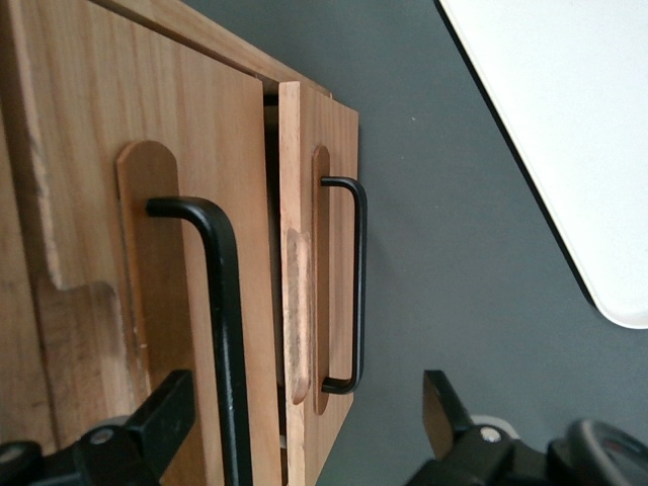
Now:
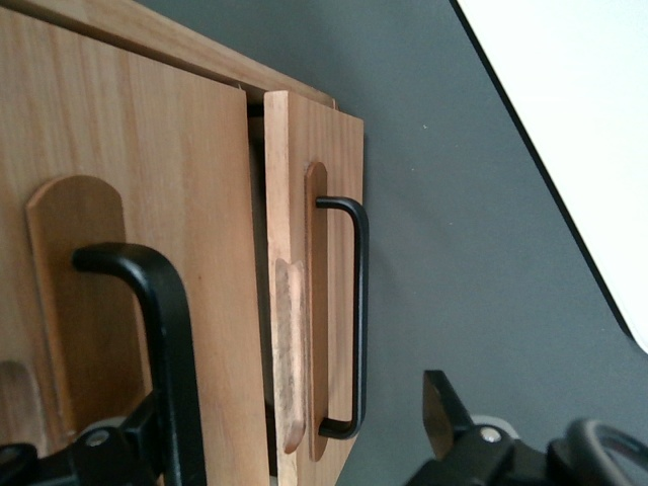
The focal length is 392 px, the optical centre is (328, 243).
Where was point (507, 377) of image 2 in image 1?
[487, 345]
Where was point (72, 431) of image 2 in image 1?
[144, 345]
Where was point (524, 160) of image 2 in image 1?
[501, 149]
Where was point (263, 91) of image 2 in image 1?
[276, 82]
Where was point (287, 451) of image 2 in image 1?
[295, 402]
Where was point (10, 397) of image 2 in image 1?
[103, 311]
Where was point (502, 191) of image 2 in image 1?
[482, 177]
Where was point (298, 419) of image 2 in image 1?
[303, 376]
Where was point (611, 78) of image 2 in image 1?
[574, 77]
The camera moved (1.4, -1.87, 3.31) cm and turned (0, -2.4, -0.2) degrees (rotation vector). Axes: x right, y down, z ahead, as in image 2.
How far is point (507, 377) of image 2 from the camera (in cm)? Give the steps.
Match in image 1: (487, 345)
Lens distortion: small
With the camera's turn undone = (487, 345) rotated by (0, 2.4, 0.2) degrees = (506, 347)
Shift in y = 347 - 377 = -30 px
Pixels from centre = 347 - 243 = 104 px
Depth = (focal length * move down - pixels from centre * move ahead) / shift = (392 * (-1.87) - 104 * 3.31) / (-30) = (-733.04 - 344.24) / (-30) = -1077.28 / (-30) = 35.9 cm
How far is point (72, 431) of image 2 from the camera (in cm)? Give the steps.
Match in image 1: (144, 345)
Lens distortion: small
With the camera's turn undone = (144, 345) rotated by (0, 2.4, 0.2) degrees = (163, 343)
Shift in x = 163 - 72 = 91 px
Pixels from centre = 163 - 328 = -165 px
Depth = (focal length * move right - pixels from centre * move ahead) / shift = (392 * 1.4 - (-165) * 3.31) / 91 = (548.8 - (-546.15)) / 91 = 1094.95 / 91 = 12.0 cm
